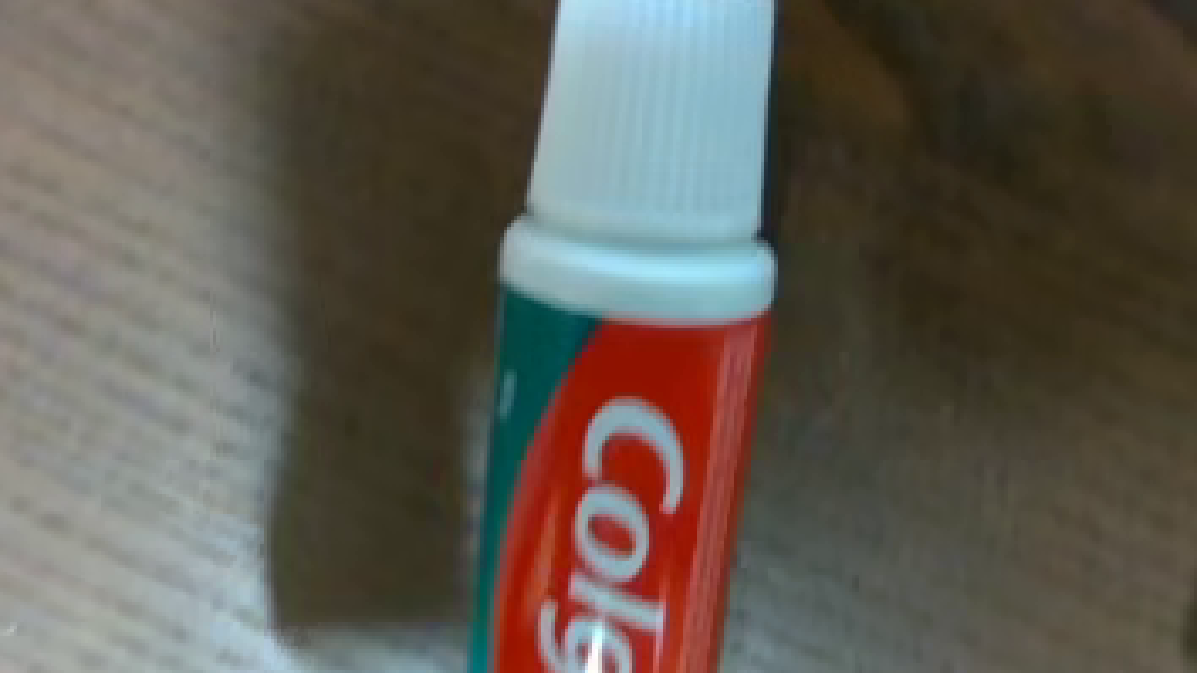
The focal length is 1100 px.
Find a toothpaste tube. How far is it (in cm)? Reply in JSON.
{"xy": [637, 268], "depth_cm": 7.9}
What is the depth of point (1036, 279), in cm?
9.7
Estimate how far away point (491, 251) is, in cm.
10.1
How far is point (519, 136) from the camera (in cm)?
9.8
